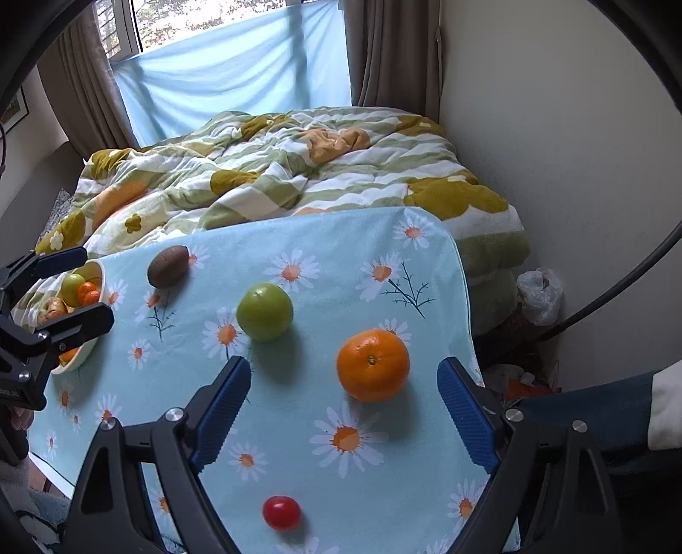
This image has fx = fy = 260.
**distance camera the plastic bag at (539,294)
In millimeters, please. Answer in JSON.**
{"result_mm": 546}

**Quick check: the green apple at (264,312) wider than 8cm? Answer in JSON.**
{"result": false}

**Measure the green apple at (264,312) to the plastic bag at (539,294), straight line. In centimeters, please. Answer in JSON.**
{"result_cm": 67.6}

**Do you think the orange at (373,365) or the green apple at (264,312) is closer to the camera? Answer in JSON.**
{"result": "orange"}

